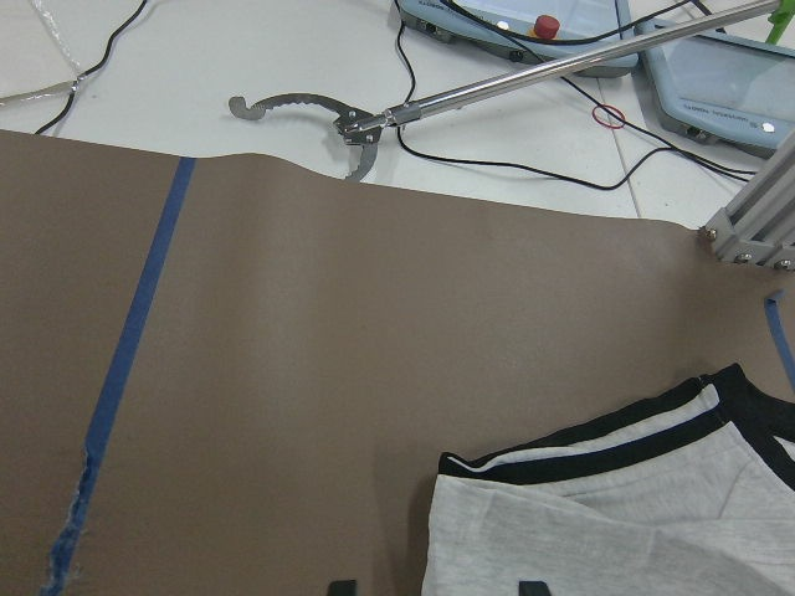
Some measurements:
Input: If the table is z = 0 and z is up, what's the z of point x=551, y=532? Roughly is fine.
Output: 0cm
